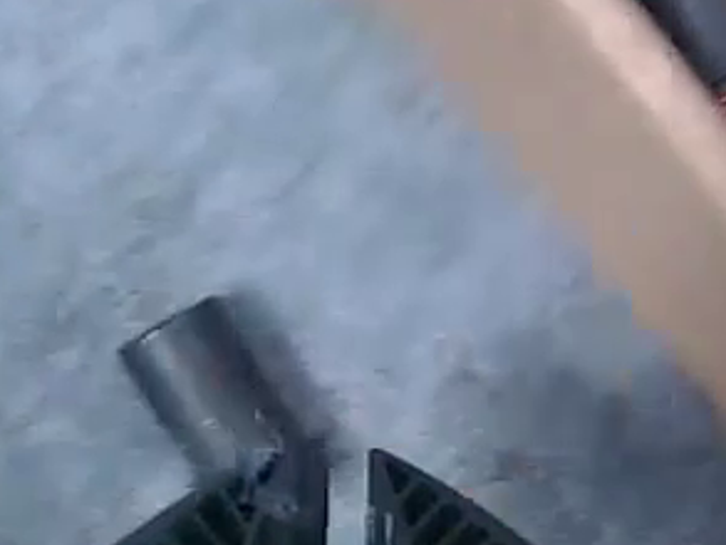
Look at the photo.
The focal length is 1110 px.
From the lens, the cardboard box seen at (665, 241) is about 158mm away.
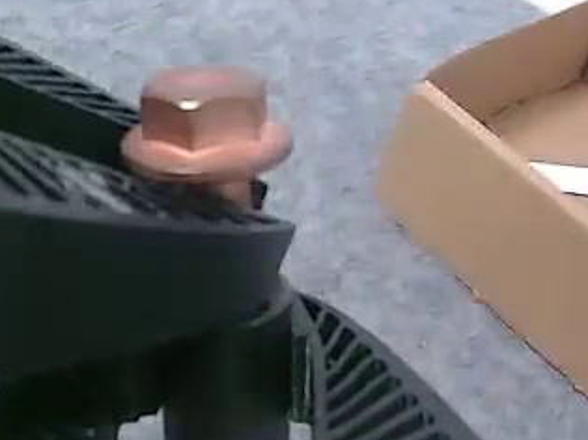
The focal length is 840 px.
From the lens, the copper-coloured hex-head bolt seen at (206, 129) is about 106mm away.
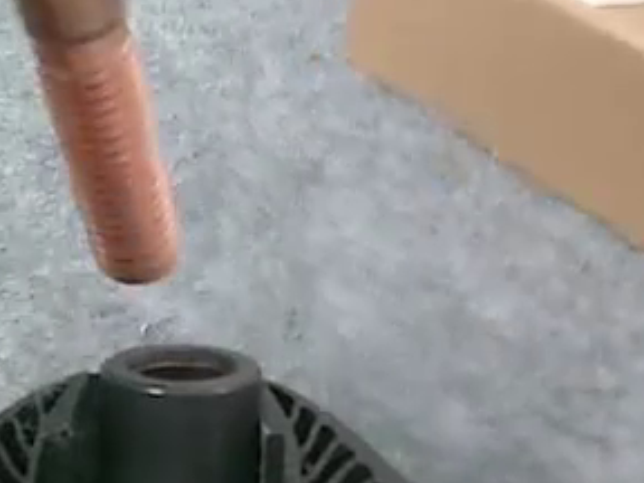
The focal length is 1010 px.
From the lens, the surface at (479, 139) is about 345mm away.
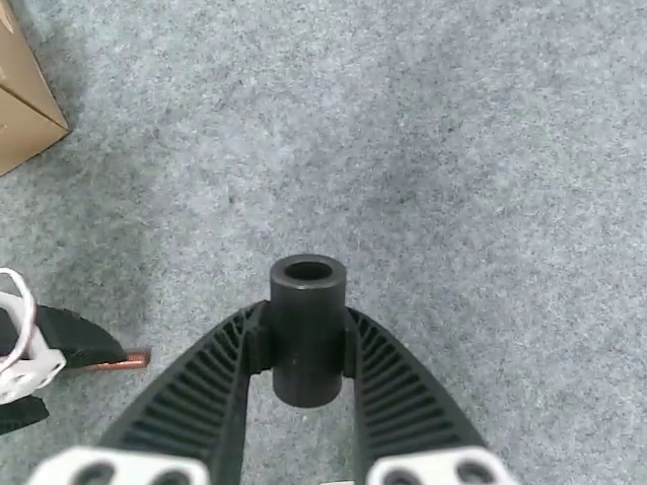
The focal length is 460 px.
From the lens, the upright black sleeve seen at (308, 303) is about 112mm away.
